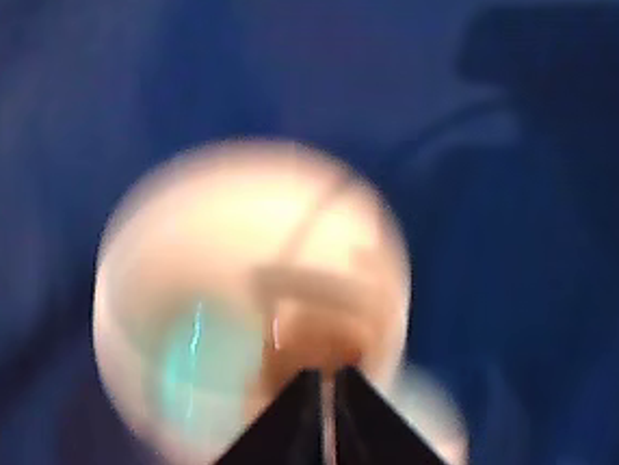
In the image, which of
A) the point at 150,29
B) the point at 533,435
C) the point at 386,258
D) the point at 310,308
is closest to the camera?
the point at 386,258

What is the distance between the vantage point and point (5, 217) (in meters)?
0.30

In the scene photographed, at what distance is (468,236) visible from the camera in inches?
14.02

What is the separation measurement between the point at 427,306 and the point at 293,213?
88 mm

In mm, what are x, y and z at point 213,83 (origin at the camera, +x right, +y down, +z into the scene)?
(-35, -54, 348)

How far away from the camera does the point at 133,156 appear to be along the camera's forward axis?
31.8cm

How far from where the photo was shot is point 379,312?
26.6cm

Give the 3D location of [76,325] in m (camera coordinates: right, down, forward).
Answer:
(-0.069, 0.027, 0.289)

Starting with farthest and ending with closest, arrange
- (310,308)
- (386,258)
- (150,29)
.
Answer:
(150,29) > (310,308) > (386,258)

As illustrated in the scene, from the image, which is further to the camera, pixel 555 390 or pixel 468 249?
pixel 468 249

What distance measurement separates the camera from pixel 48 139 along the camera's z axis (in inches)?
12.43

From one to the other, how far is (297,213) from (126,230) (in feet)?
0.16

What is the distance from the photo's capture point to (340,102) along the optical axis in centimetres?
37.1

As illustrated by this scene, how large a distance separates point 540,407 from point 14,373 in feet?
0.54

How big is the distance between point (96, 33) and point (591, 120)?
0.615ft

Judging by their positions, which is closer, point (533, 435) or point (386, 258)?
point (386, 258)

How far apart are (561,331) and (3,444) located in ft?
0.61

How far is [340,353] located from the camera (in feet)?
0.92

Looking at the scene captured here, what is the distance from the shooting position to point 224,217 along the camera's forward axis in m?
0.27

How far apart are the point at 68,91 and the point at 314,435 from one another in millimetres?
244

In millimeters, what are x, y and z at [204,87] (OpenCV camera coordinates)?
(-37, -52, 345)

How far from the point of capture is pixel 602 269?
1.149 ft

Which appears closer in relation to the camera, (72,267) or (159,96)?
(72,267)
